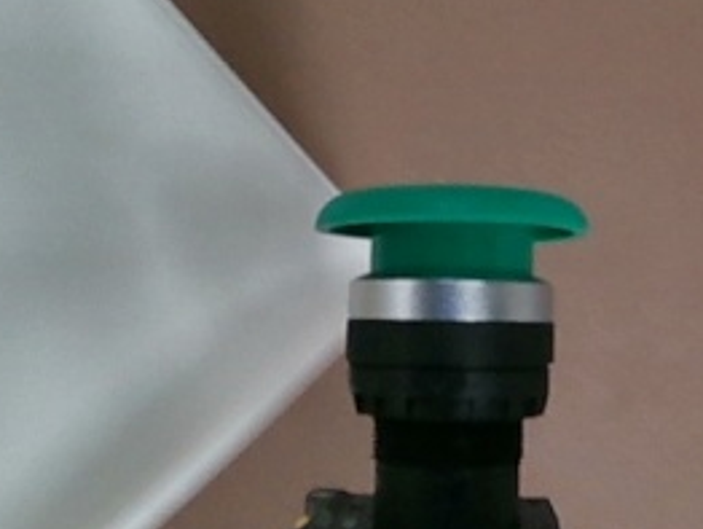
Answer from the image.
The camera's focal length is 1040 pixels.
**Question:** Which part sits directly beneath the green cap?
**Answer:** A shiny silver ring is directly under the green cap.

**Question:** Is the point at column 473, row 22 further back in the scene than the point at column 105, row 272? Reply YES or NO.
**Answer:** YES.

**Question:** How far from the point at column 537, row 337 is the green-capped button at pixel column 452, row 358? (Unit: cm) Number only.
**Answer:** 1.3

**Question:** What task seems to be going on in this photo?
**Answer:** The camera seems to be viewing a push button up close, perhaps to press or pick it up, though no action is visible.

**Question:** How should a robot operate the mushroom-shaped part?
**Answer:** Press straight down on its top.

**Question:** Given the point at column 25, row 345 and the green-capped button at pixel column 452, row 358, return the one closer to the camera.
**Answer:** green-capped button at pixel column 452, row 358

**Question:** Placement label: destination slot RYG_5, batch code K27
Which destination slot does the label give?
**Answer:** RYG_5

